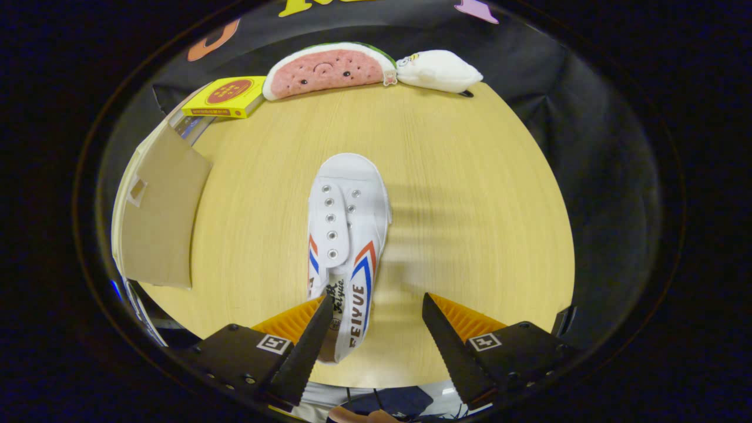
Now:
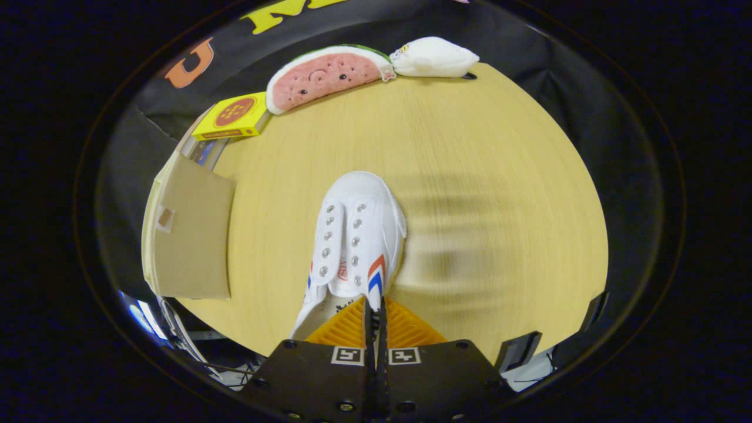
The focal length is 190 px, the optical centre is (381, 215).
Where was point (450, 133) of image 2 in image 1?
[439, 144]
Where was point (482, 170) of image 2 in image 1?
[464, 183]
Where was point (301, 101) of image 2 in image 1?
[298, 90]
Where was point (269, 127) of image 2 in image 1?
[259, 112]
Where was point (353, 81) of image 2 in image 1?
[355, 80]
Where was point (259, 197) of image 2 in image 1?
[235, 182]
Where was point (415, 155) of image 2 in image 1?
[403, 161]
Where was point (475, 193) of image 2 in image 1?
[456, 204]
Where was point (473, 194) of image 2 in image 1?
[454, 204]
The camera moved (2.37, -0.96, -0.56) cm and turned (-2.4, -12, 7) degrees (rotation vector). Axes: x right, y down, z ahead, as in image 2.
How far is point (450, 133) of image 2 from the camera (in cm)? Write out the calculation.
Match in image 1: (439, 144)
Lens distortion: too large to triangulate
Depth ≈ 24.5 cm
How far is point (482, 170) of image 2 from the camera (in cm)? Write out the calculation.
Match in image 1: (464, 183)
Lens distortion: too large to triangulate
Depth ≈ 21.8 cm
